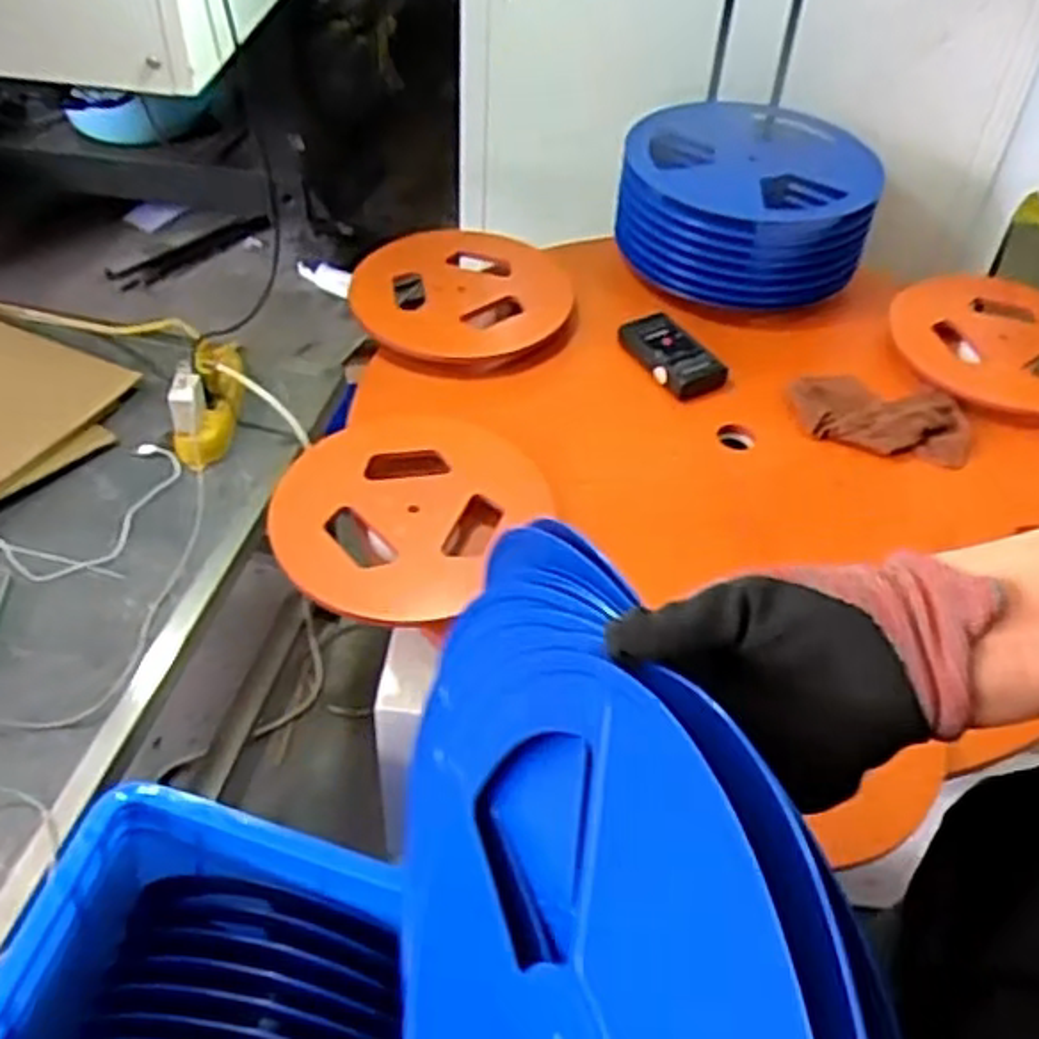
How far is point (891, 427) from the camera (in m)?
1.159
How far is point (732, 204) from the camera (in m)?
1.278
